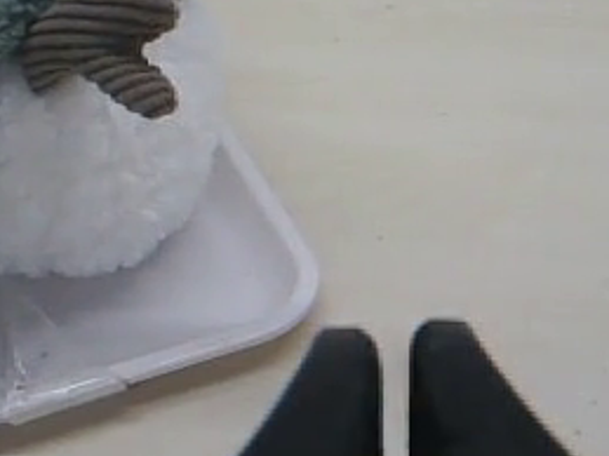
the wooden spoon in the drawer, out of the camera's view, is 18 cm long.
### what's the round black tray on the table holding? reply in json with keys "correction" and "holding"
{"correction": "the tray is white with a rounded corner, not round and black", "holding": "a fluffy white plush-looking thing"}

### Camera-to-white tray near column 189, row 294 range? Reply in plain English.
Somewhere near 15.8 in.

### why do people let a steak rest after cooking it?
resting lets the juices settle back into the meat so fewer run out when you cut it.

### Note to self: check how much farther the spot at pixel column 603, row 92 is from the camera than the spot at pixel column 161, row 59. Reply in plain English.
Around 6.0 in, I think.

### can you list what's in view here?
there's a fluffy white plush-looking thing with a brown ribbed part, a white tray, a pale tabletop and two dark gripper fingers.

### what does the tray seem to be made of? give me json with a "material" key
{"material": "plastic"}

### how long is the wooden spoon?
the wooden spoon is 18 cm long.

